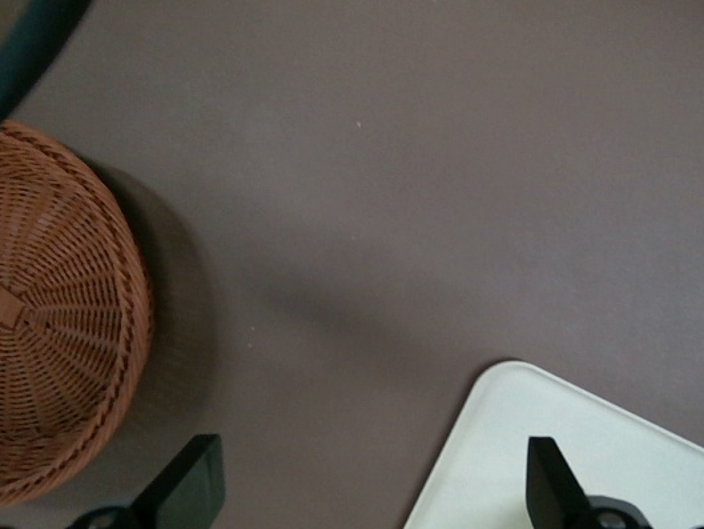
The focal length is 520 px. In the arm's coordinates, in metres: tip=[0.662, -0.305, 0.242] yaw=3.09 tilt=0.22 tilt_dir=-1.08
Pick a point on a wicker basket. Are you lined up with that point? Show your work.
Wicker basket: pixel (69, 296)
Going straight down, the gripper lands at: (435, 350)
Gap right in the image ≈ -0.292 m
Gap up in the image ≈ 0.045 m
Image right, in the arm's axes = (cos(yaw), sin(yaw)) = (cos(3.09), sin(3.09)) = (-0.999, 0.052)
Image up, in the arm's axes = (-sin(yaw), cos(yaw)) = (-0.052, -0.999)
Move = gap right × image right + gap up × image up = -0.292 × (-0.999, 0.052) + 0.045 × (-0.052, -0.999) = (0.289, -0.060) m
Goal = tip + move = (0.662, -0.305) + (0.289, -0.060) = (0.951, -0.365) m
Distance to move = √(0.289² + (-0.060)²) = 0.295 m
Lined up (within 0.02 m)? 0.295 ≥ 0.02, so no
